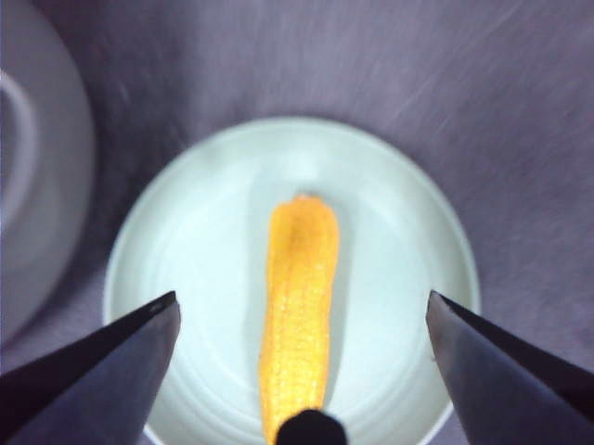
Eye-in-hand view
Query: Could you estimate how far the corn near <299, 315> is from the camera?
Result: I'd say 21.0 cm.
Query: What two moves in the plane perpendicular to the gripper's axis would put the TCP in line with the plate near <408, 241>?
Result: In the gripper's own frame, pointing the fingers straight at the plate near <408, 241> calls for a shift of 6.1 cm right and 2.7 cm down.
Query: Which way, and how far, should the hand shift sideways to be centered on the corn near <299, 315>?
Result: 0.2 cm left to line up with the corn near <299, 315>.
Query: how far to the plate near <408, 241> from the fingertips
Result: It's 12.7 cm.
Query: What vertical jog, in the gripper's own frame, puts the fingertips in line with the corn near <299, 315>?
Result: Moving 4.8 cm down aligns it.
